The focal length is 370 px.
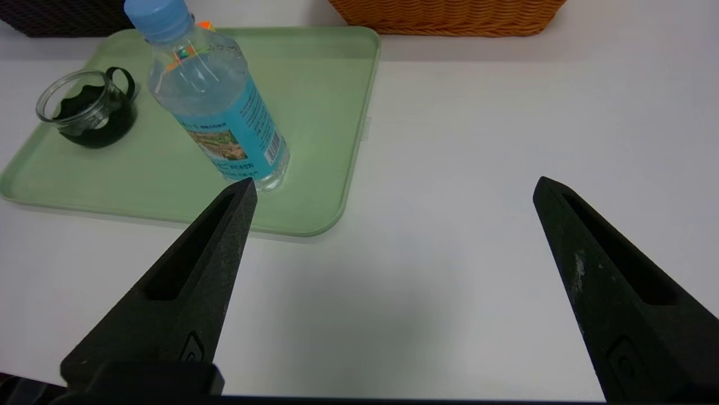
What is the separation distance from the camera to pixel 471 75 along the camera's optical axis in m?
0.38

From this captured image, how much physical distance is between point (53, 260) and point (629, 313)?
43.8 cm

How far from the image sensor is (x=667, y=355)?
0.202ft

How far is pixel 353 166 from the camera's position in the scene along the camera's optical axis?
0.34 m

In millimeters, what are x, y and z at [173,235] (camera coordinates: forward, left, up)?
(335, 175, -29)

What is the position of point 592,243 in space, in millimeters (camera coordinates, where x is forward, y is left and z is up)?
(86, -55, -9)

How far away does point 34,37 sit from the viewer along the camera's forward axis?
1.748ft

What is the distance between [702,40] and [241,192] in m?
0.48

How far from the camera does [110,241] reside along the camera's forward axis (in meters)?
0.34

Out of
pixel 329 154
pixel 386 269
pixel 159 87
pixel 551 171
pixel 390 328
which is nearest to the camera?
pixel 159 87

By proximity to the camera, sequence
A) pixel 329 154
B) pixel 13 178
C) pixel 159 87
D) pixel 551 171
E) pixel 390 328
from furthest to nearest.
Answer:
pixel 13 178 > pixel 329 154 > pixel 551 171 > pixel 390 328 > pixel 159 87

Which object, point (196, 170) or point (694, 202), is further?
point (196, 170)

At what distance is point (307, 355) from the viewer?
26.8cm

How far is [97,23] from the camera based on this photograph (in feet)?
1.59

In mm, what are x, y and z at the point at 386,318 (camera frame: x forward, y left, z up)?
(273, -18, -85)

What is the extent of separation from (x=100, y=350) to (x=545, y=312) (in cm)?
26.9

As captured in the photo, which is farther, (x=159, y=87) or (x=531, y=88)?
(x=531, y=88)

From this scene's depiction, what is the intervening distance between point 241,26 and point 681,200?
1.670 feet

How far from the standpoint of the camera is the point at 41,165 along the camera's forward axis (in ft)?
1.31

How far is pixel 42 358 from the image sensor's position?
29.6 cm

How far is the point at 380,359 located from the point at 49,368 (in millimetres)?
267

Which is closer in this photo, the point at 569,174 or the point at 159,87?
the point at 159,87

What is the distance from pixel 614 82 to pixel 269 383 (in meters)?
0.41
